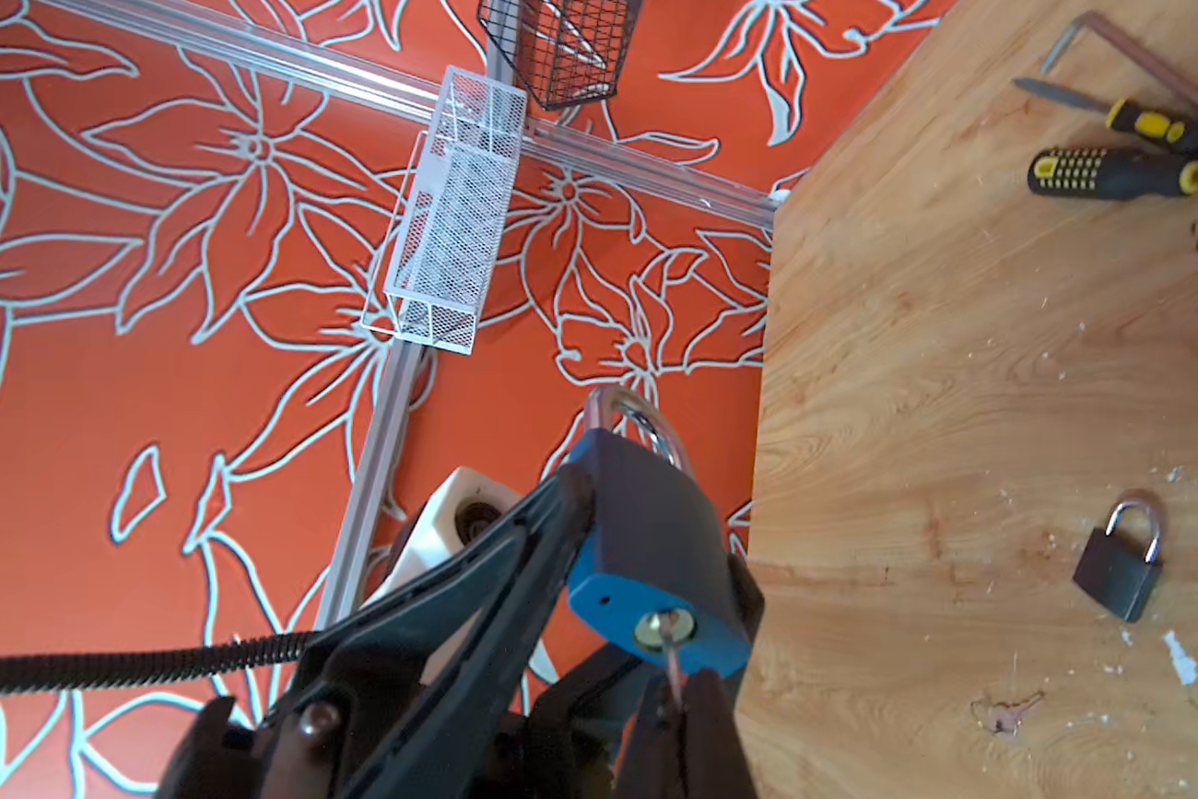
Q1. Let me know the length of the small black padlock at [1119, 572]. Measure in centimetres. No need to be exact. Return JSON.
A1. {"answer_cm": 5}

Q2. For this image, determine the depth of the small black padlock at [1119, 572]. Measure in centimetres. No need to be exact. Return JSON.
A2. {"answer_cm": 29}

